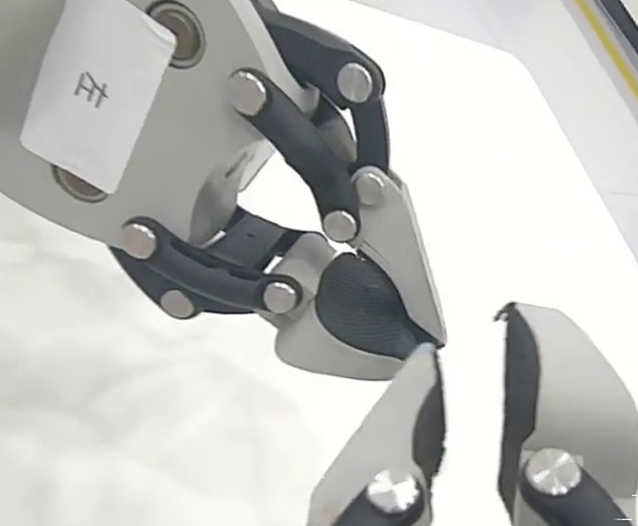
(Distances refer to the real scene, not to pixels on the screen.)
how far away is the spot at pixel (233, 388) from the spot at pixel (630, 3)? 2.69 m
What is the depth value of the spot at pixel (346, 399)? 0.33 m
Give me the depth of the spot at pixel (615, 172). 1.76 m
